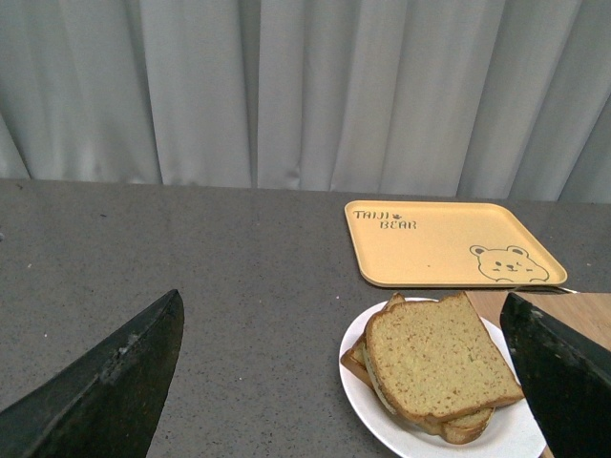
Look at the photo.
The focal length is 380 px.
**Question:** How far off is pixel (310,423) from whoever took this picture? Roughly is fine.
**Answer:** Pixel (310,423) sits about 36 cm away.

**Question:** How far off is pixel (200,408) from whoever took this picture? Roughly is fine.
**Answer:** Pixel (200,408) sits about 36 cm away.

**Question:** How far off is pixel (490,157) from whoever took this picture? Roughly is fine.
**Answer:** Pixel (490,157) sits about 73 cm away.

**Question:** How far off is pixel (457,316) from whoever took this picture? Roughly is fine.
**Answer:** Pixel (457,316) sits about 39 cm away.

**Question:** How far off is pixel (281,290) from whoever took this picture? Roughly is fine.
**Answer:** Pixel (281,290) sits about 51 cm away.

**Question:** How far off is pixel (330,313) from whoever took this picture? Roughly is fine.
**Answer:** Pixel (330,313) sits about 48 cm away.

